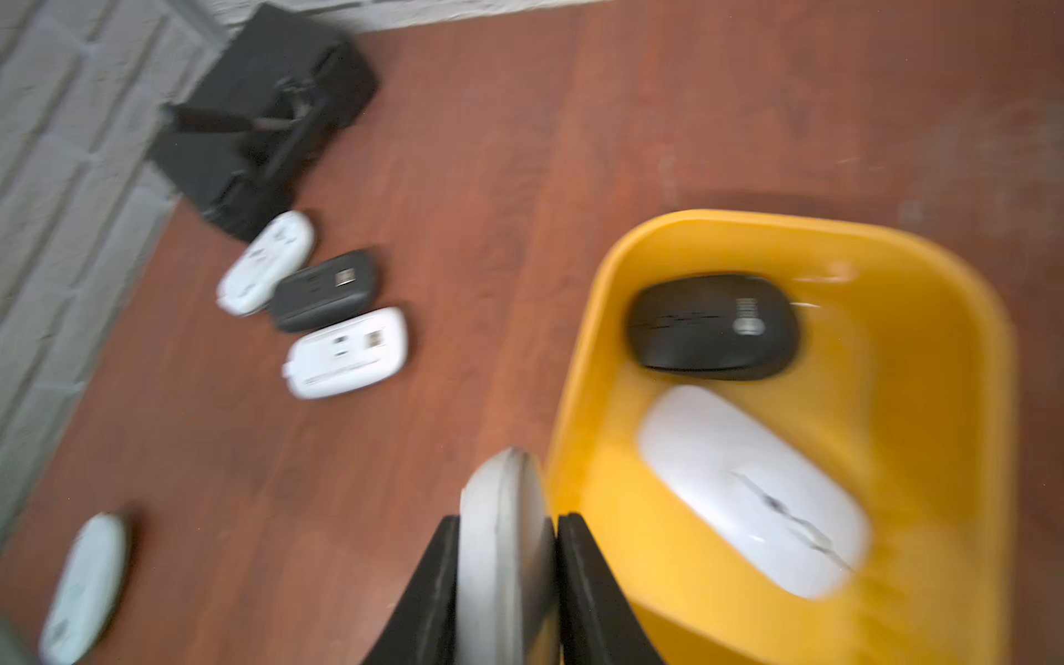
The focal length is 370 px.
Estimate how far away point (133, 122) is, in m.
0.52
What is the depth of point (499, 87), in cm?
37.3
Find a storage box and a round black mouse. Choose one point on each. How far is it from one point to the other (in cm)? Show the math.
Storage box: pixel (777, 222), depth ≈ 19.2 cm
Round black mouse: pixel (714, 328), depth ≈ 21.7 cm
Difference across the image ≈ 5.5 cm
Depth difference = 21.7 - 19.2 = 2.5 cm
Straight-line distance = sqrt(difference across the image^2 + depth difference^2) = sqrt(5.5^2 + 2.5^2) = 6.0 cm
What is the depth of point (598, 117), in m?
0.33
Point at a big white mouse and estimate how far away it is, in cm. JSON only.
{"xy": [748, 489], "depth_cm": 19.7}
